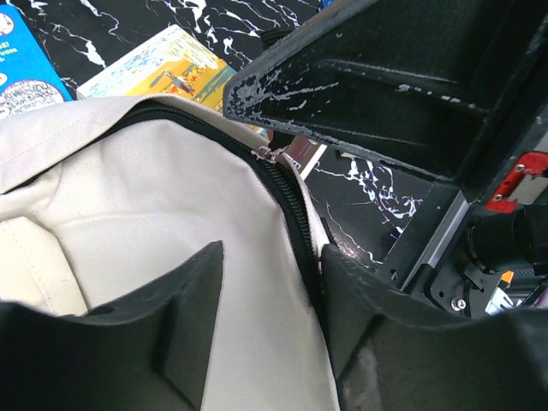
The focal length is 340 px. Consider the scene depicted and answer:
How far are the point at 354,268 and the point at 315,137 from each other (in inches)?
1.78

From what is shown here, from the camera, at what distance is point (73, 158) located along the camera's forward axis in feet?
0.65

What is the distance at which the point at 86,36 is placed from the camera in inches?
12.79

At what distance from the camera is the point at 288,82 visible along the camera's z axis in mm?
103

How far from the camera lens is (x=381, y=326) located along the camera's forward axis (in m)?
0.07

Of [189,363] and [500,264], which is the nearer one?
[189,363]

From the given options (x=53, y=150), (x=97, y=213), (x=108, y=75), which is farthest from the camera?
(x=108, y=75)

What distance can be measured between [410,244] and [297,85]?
33.0cm

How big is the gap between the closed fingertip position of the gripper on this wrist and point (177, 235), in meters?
0.07

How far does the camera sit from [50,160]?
7.57 inches

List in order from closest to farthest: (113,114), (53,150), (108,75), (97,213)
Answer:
(113,114) → (53,150) → (97,213) → (108,75)

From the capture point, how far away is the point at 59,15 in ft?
1.06

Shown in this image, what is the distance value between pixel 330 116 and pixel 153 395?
0.294 feet

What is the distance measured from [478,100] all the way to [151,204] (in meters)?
0.17

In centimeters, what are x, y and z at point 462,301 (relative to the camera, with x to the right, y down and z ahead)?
(20.0, 9.9, 35.2)

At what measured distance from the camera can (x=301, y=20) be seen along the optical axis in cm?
40.7

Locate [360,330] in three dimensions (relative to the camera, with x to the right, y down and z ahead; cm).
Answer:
(2.0, 2.9, 7.9)

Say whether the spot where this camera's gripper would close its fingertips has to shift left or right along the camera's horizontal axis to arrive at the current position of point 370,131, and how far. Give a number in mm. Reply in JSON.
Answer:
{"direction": "right", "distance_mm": 32}

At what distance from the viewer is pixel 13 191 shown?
206 millimetres

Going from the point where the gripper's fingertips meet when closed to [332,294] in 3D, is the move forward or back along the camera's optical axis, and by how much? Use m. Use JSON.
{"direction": "back", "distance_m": 0.033}

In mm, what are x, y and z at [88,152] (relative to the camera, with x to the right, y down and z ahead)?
(-109, -33, 193)

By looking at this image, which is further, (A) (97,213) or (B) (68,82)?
(B) (68,82)

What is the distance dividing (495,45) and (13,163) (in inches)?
9.46

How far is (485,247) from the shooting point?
0.36 meters

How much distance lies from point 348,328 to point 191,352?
0.04 m

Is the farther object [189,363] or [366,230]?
[366,230]

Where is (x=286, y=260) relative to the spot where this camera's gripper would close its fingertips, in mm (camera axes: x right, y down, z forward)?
(7, 4, 4)
